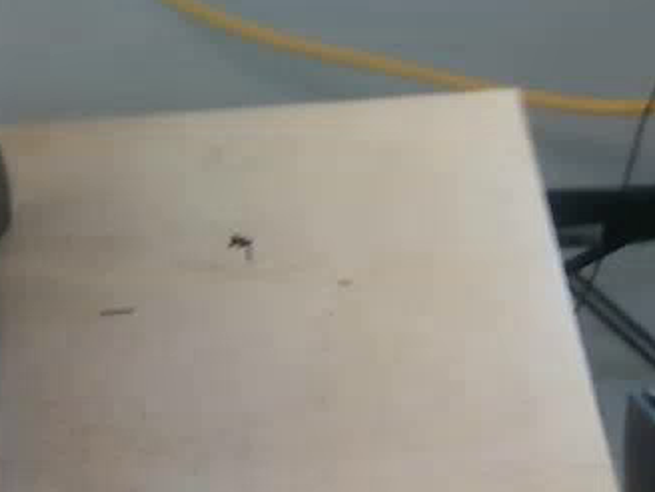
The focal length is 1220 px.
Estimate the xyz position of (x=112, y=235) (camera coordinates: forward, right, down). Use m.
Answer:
(0.634, -0.113, -0.006)

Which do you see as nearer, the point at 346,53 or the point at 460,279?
the point at 460,279

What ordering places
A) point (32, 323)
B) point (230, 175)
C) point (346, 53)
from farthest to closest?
point (346, 53)
point (230, 175)
point (32, 323)

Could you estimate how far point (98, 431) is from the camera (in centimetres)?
55.6

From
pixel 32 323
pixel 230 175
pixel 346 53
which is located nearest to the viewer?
pixel 32 323

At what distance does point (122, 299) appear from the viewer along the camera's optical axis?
1.988 ft

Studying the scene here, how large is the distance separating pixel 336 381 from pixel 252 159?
15.4 centimetres

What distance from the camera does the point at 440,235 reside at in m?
0.635

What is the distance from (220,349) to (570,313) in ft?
0.556

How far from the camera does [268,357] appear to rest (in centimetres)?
58.4

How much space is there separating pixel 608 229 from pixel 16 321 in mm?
995

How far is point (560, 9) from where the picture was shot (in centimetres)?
118.1

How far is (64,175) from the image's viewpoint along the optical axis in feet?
2.177

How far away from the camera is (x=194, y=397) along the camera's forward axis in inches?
22.39

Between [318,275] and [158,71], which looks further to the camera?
[158,71]

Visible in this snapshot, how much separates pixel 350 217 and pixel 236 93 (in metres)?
0.623

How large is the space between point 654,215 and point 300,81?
19.40 inches

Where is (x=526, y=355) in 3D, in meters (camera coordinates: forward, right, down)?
(0.586, 0.093, 0.051)

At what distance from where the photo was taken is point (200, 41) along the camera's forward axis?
3.927ft

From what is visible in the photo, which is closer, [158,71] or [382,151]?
[382,151]

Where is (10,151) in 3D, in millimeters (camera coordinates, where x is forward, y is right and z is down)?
(676, -178, -54)

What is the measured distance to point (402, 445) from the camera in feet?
1.813

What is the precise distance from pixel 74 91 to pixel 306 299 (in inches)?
27.18
